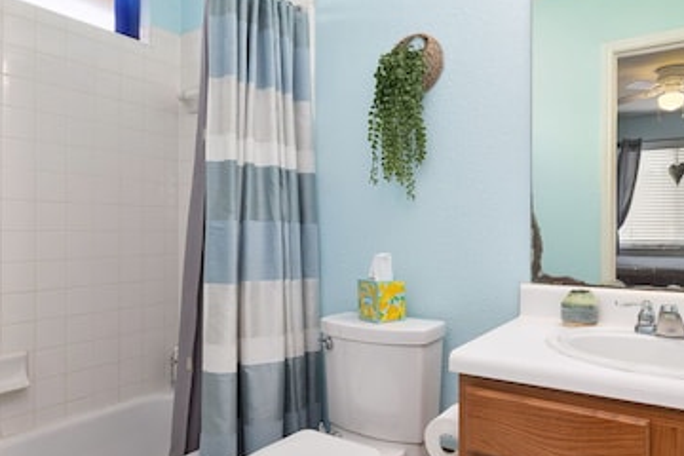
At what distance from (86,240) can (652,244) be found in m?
2.07

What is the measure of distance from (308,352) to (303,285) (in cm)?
26

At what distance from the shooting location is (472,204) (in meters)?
1.70

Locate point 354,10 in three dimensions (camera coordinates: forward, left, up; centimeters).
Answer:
(197, -5, 83)

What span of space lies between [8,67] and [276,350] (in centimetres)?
142

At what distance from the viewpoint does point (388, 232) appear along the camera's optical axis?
1.88m

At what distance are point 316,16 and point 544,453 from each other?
68.8 inches

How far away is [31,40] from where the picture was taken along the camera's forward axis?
78.6 inches

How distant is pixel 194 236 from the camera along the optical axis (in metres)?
1.77

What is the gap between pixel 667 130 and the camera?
140 centimetres

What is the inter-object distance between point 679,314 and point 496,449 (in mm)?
612

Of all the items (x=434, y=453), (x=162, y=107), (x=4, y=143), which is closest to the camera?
(x=434, y=453)

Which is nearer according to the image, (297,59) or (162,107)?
(297,59)

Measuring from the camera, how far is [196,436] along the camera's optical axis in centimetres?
180

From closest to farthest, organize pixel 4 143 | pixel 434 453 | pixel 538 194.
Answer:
pixel 434 453, pixel 538 194, pixel 4 143

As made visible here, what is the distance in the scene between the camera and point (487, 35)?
65.8 inches

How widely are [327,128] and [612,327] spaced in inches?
48.5

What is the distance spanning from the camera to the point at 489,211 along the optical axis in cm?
166

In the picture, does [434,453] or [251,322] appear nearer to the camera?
[434,453]

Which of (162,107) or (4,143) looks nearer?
(4,143)

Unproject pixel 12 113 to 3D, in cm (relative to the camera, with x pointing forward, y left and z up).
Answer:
(194, 120, 42)

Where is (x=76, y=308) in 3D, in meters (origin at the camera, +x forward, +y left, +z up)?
(2.13, 1.07, -0.33)

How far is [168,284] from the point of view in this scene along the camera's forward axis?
97.9 inches
